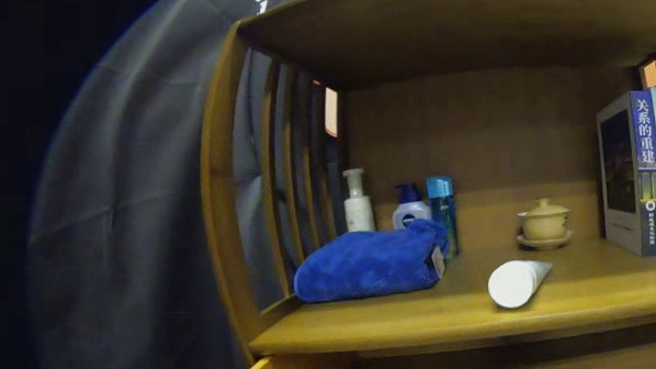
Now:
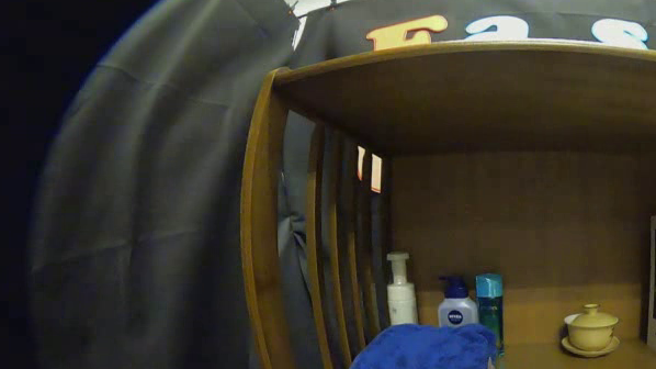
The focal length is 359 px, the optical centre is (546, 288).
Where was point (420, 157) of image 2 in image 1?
[373, 88]
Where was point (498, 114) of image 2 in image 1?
[438, 28]
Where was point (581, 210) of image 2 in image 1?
[527, 116]
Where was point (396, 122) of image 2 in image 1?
[345, 50]
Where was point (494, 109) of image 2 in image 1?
[434, 22]
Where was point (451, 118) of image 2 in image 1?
[395, 36]
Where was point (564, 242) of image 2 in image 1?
[512, 146]
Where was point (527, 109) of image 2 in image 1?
[464, 20]
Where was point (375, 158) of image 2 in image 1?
[330, 91]
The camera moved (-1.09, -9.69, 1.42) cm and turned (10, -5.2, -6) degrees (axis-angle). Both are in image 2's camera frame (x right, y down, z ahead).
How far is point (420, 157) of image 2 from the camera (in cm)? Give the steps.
Match in image 1: (373, 88)
Lens distortion: too large to triangulate
Estimated depth ≈ 59.7 cm
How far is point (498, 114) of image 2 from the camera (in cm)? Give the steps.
Match in image 1: (438, 28)
Lens distortion: too large to triangulate
Estimated depth ≈ 41.4 cm
